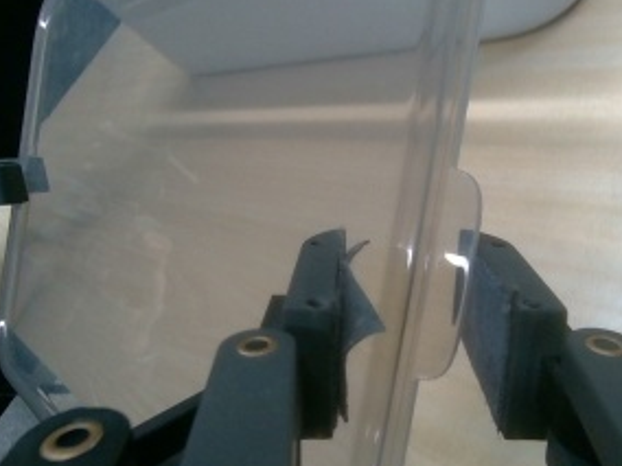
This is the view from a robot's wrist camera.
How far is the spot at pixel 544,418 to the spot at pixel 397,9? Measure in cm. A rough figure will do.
About 16 centimeters.

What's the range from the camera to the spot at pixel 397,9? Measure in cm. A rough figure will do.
About 18 centimeters.

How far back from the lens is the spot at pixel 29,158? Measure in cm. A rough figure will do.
About 32 centimeters.

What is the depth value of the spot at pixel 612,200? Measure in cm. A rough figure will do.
About 13 centimeters.

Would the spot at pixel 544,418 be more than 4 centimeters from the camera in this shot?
Yes.

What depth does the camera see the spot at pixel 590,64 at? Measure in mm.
About 160 millimeters.

